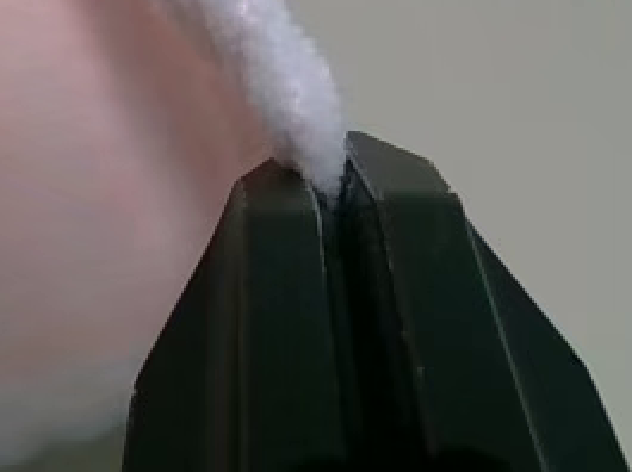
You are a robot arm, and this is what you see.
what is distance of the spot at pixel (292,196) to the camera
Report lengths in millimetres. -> about 77 mm
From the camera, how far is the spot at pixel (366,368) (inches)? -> about 3 in
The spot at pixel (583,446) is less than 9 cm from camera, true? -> yes
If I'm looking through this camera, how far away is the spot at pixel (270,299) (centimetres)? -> about 7 cm
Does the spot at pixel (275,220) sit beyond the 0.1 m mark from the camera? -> no
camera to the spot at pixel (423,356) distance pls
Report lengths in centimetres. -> about 7 cm
